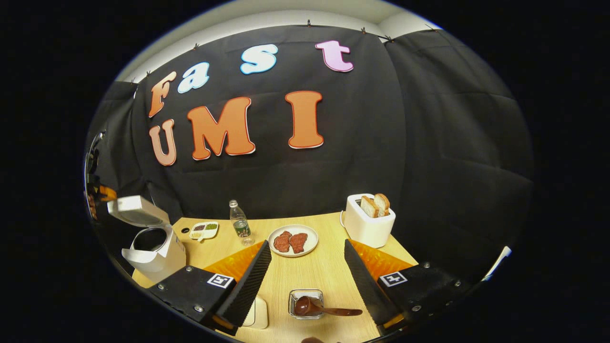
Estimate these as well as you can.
> Could you estimate how far the white toaster at 364,223 is from the camera?
A. 108 millimeters
B. 762 millimeters
C. 397 millimeters
D. 207 millimeters
C. 397 millimeters
> The small divided dish at 203,230 or the spot at 185,196: which one is nearer the camera?
A. the spot at 185,196
B. the small divided dish at 203,230
B. the small divided dish at 203,230
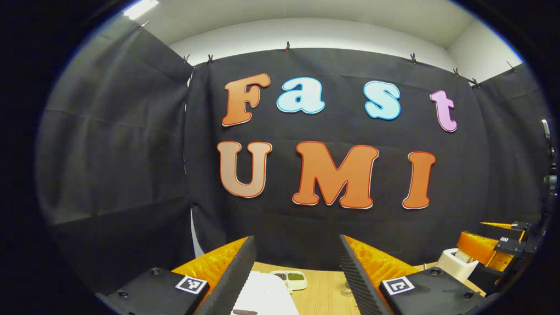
> Could you estimate how far the small divided dish at 290,279 is from the camera?
A. 297 millimeters
B. 602 millimeters
B. 602 millimeters
> The spot at 203,252 or the spot at 336,210: which one is nearer the camera?
A. the spot at 203,252
B. the spot at 336,210
B. the spot at 336,210
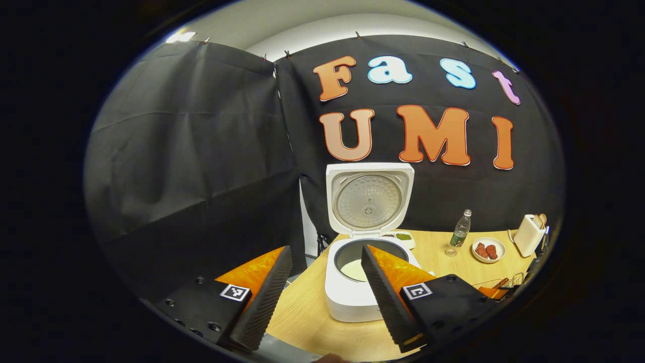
> Could you estimate how far the spot at 377,78 is from the camera?
A. 1035 millimeters
B. 647 millimeters
C. 405 millimeters
B. 647 millimeters
> The spot at 416,236 or the spot at 449,258: which one is nearer the camera?
A. the spot at 449,258
B. the spot at 416,236
A. the spot at 449,258
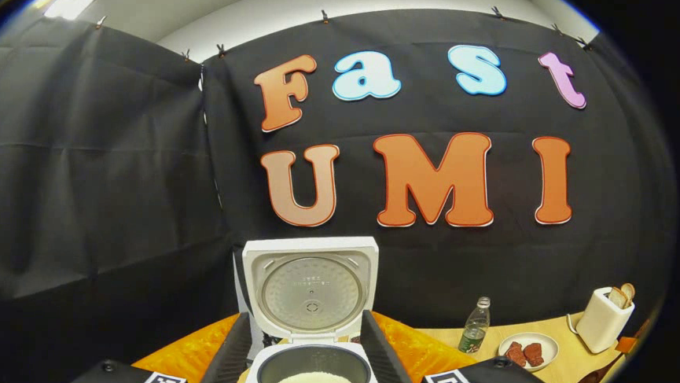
> Could you estimate how far the bottle at 476,325 is from the camera?
A. 451 millimeters
B. 872 millimeters
A. 451 millimeters
> The spot at 317,219 or the spot at 368,368: which one is nearer the camera?
A. the spot at 317,219
B. the spot at 368,368
B. the spot at 368,368
